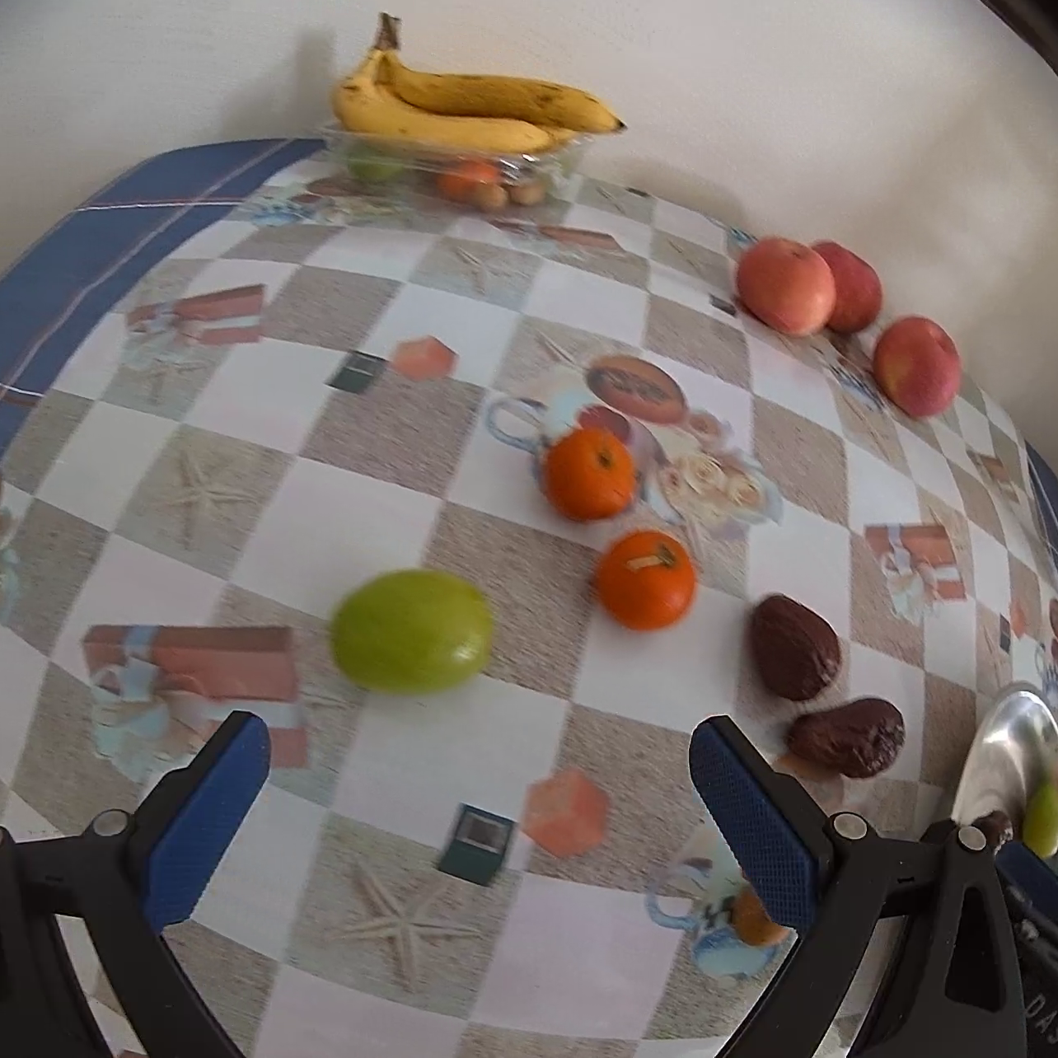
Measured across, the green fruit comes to 49 mm.
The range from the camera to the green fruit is 141 mm.
